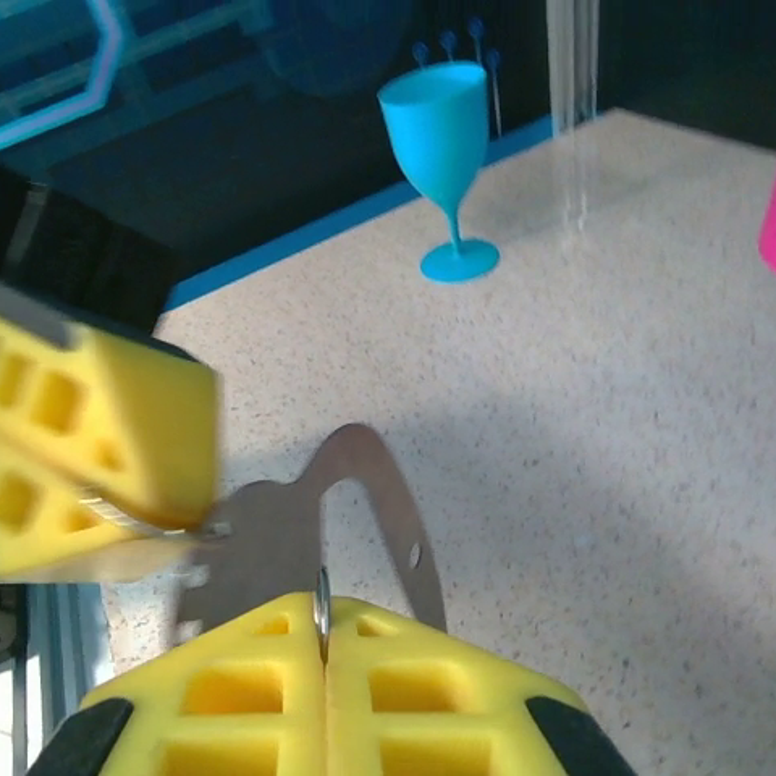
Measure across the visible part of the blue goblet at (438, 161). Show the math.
Physical size ≈ 18.5 cm
Opposite edges: (430, 67), (450, 282)
Size in pixels = √((450 − 430)² + (282 − 67)²) = 216 px
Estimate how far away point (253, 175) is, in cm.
71.9
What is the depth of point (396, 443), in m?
0.457
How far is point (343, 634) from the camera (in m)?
0.078
